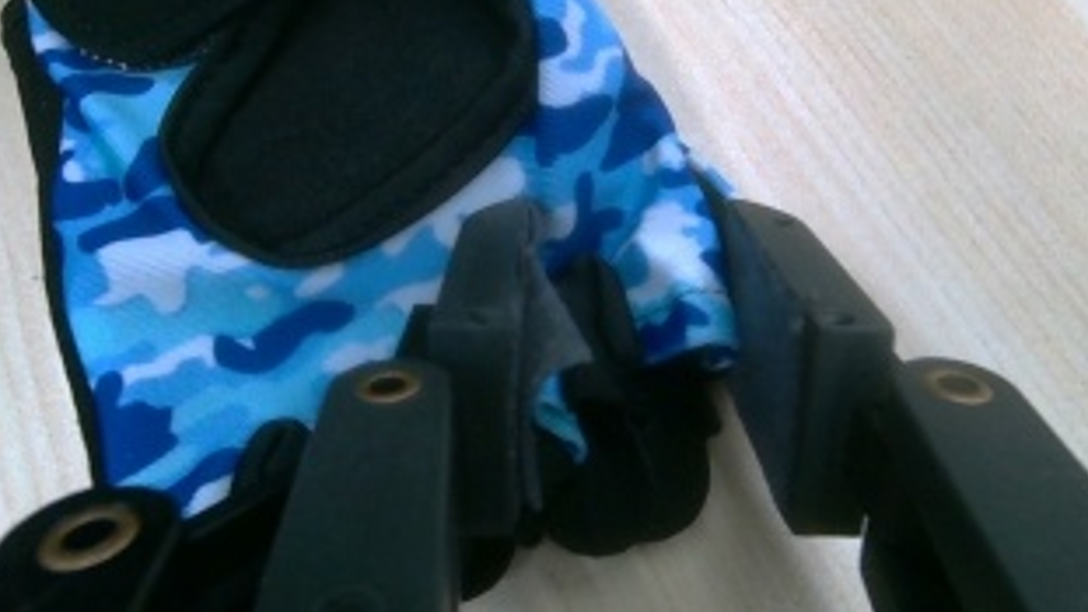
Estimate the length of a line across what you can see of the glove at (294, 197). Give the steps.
True size ≈ 7.4 cm
Edges: (47, 241), (674, 131)
Apparent size = sqrt((674 - 47)^2 + (241 - 131)^2) = 637 px
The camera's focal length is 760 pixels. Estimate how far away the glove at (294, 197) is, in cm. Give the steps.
Distance from the camera = focal length * true size / apparent size = 760 * 7.4 / 637 = 8.8 cm
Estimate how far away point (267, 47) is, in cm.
9.2
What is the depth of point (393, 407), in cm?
6.0
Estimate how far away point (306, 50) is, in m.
0.093
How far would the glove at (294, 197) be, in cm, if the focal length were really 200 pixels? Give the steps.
Distance from the camera = focal length * true size / apparent size = 200 * 7.4 / 637 = 2.3 cm
